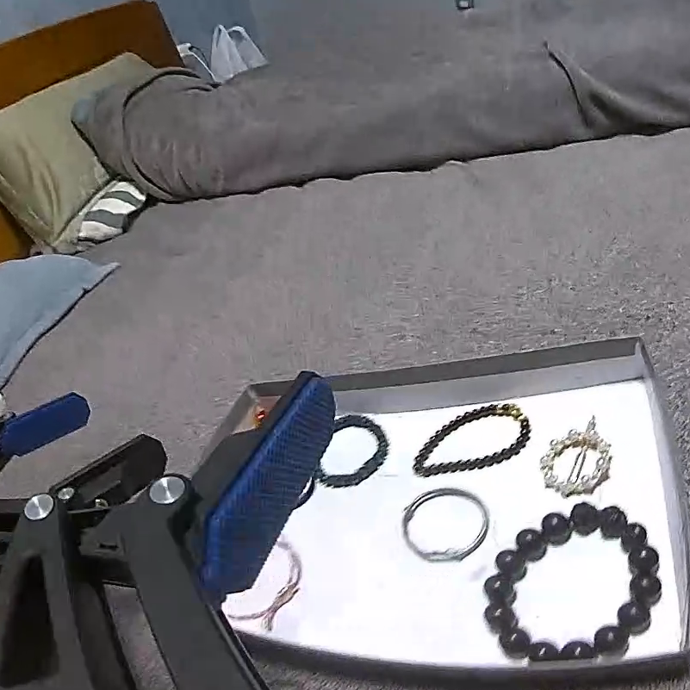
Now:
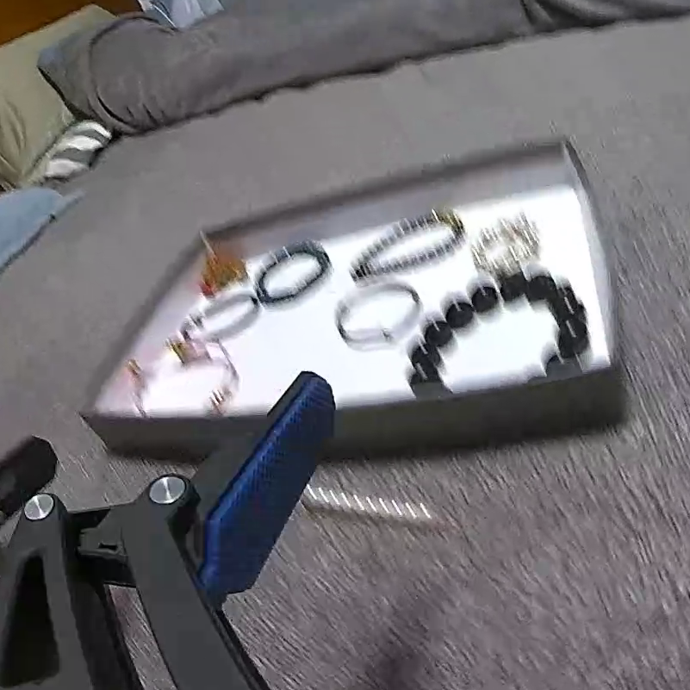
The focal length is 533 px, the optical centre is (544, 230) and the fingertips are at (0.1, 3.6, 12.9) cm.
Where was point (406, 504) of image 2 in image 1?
out of view
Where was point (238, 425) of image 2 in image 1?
[315, 658]
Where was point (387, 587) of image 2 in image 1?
out of view
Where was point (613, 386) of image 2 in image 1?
[685, 661]
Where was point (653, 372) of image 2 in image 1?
out of view
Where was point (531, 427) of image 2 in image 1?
[606, 681]
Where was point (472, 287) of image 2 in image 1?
[542, 514]
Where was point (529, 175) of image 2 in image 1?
[599, 369]
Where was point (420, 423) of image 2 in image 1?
[506, 677]
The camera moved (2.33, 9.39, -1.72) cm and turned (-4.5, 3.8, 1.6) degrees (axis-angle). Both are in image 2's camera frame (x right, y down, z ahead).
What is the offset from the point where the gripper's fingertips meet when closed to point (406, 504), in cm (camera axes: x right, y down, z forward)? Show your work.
Match in image 1: out of view, so can't triangulate
Depth ≈ 17.3 cm
Right of the camera ≈ -5.1 cm
Down from the camera ≈ 10.1 cm
From the fingertips = (right, down, depth) − fingertips = (-5.1, 10.1, 17.3) − (0.1, 3.6, 12.9) = (-5.2, 6.5, 4.4) cm
Would closing now pinch that exact spot? no
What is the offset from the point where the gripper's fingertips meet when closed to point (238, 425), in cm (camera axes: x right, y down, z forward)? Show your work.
Match in image 1: (315, 658)
Lens distortion: too large to triangulate
Depth ≈ 18.2 cm
Right of the camera ≈ -12.6 cm
Down from the camera ≈ 8.1 cm
From the fingertips = (right, down, depth) − fingertips = (-12.6, 8.1, 18.2) − (0.1, 3.6, 12.9) = (-12.7, 4.5, 5.3) cm
Would closing now pinch that exact spot? no
